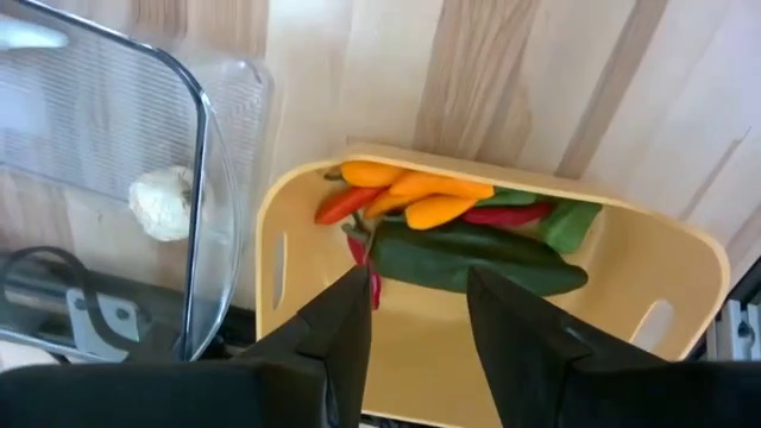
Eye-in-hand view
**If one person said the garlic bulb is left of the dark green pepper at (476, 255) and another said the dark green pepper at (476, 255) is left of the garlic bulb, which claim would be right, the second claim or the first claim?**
the first claim

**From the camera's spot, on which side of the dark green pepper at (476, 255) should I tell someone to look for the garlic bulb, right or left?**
left

